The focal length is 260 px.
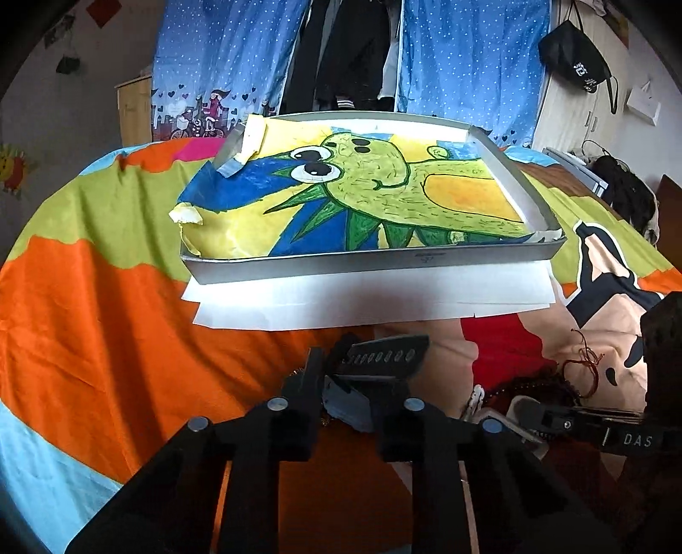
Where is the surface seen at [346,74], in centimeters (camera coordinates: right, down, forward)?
(1.4, -78.7, 73.4)

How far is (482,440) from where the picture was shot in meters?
0.062

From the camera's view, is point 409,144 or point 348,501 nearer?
point 348,501

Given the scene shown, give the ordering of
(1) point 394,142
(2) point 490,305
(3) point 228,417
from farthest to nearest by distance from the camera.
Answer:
(1) point 394,142, (2) point 490,305, (3) point 228,417

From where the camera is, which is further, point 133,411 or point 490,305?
point 490,305

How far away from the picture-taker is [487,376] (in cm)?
18.1

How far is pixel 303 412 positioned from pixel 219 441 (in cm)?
3.0

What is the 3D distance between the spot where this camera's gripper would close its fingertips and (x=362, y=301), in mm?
66

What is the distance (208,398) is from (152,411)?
43mm

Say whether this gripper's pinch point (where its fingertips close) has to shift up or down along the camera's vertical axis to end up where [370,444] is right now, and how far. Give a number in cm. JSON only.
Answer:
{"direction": "down", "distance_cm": 6.0}

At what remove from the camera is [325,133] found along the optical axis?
1.013 ft

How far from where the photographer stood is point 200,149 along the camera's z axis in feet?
1.068

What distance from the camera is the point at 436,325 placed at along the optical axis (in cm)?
19.3

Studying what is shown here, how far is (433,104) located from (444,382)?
1.005m

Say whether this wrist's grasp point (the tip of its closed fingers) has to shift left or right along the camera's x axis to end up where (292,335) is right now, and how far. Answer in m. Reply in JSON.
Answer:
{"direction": "left", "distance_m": 0.035}

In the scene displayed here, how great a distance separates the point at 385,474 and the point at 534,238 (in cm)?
20.6

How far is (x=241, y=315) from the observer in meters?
0.177

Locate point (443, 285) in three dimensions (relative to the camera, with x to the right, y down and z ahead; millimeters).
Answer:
(82, -2, 201)

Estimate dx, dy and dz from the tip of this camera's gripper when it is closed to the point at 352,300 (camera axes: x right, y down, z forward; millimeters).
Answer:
(7, -25, 59)

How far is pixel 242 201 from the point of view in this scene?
0.781ft

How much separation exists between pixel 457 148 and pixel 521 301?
0.778 feet

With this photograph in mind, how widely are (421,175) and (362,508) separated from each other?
30.5 cm

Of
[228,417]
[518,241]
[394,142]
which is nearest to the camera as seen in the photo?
[228,417]

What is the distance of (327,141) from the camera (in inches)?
11.98

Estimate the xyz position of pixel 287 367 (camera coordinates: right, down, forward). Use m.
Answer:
(-0.037, 0.054, 0.166)

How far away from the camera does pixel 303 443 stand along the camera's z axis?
6.8 centimetres
